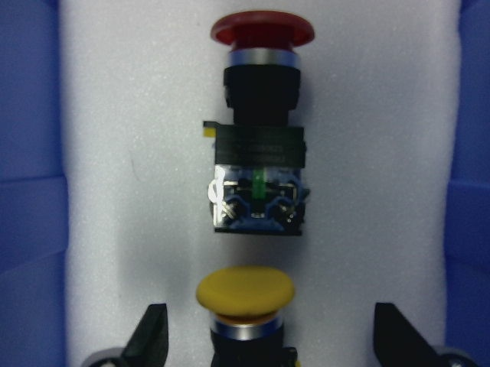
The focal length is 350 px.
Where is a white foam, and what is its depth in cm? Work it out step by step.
Pixel: (377, 110)
Endpoints: (69, 183), (445, 183)
Apparent span = 445 - 69 = 376 px
Real span ≈ 16.6 cm
Distance from the camera = focal length · real span / apparent span = 350 · 16.6 / 376 = 15.5 cm
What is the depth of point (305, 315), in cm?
16.2
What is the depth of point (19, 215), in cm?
12.9
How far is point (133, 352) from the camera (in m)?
0.111
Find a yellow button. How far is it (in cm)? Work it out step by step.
Pixel: (237, 290)
Endpoints: (196, 292), (293, 292)
Apparent span = 293 - 196 = 97 px
Real span ≈ 3.9 cm
Distance from the camera = focal length · real span / apparent span = 350 · 3.9 / 97 = 14.1 cm
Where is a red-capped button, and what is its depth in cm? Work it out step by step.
Pixel: (259, 28)
Endpoints: (211, 29), (313, 31)
Apparent span = √((313 - 211)² + (31 - 29)²) = 102 px
Real span ≈ 3.6 cm
Distance from the camera = focal length · real span / apparent span = 350 · 3.6 / 102 = 12.4 cm
